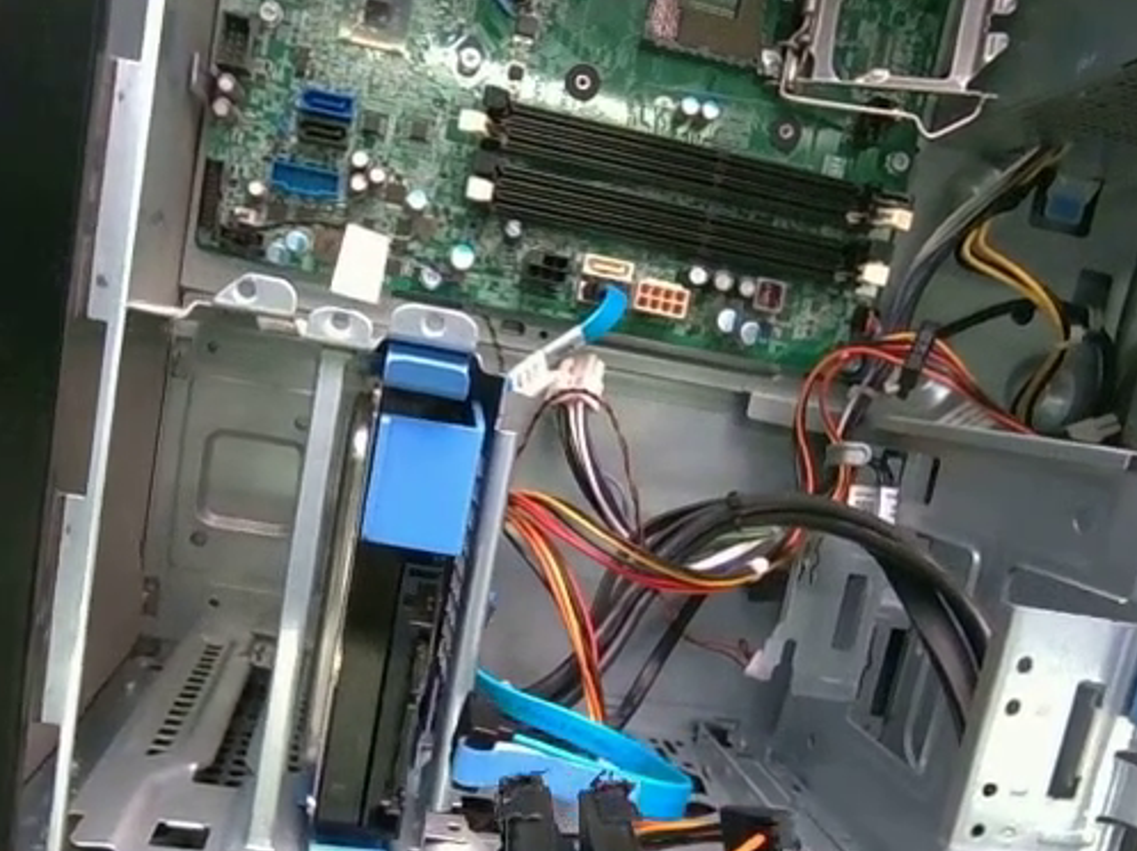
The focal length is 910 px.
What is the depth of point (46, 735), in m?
0.177
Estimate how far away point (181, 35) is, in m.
0.264
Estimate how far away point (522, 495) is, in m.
0.304
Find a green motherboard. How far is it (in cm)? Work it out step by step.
Pixel: (543, 115)
Edges: (216, 50), (908, 174)
Size in pixels = √((908 - 216)² + (174 - 50)²) = 703 px
Physical size ≈ 25.2 cm
Distance = focal length · physical size / size in pixels = 910 · 25.2 / 703 = 32.6 cm
